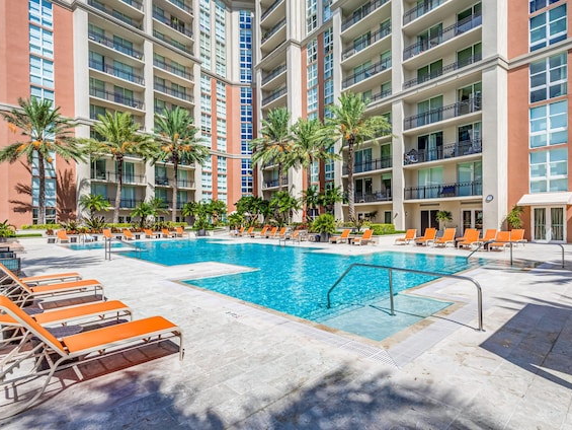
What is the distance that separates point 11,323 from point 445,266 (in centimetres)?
1351

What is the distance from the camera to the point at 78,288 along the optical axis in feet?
21.7

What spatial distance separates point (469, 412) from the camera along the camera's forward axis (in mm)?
2981

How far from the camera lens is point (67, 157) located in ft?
101

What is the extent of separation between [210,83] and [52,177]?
26394 mm

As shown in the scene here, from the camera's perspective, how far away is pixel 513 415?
2.92 meters

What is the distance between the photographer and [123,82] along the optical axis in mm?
37254

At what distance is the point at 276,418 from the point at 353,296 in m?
5.75

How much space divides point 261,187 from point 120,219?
18599mm

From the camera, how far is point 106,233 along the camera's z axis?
57.2 ft

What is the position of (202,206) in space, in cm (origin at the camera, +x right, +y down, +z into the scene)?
(-1012, -105, 3914)

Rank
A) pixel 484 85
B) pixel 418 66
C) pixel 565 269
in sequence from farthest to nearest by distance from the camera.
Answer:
pixel 418 66
pixel 484 85
pixel 565 269

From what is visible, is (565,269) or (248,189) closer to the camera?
(565,269)

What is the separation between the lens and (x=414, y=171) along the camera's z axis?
29.4m

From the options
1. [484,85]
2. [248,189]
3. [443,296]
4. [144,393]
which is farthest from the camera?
[248,189]

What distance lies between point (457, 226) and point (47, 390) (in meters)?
28.5

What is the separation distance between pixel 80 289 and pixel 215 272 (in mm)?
4926

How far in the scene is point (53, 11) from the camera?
3289 cm

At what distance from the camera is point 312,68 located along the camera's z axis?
4124 cm

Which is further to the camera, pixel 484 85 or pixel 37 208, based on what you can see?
pixel 37 208

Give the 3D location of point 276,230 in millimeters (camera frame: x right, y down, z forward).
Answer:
(-861, 1480, 30309)

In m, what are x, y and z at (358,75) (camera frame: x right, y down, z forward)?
(7.69, -14.70, 34.01)
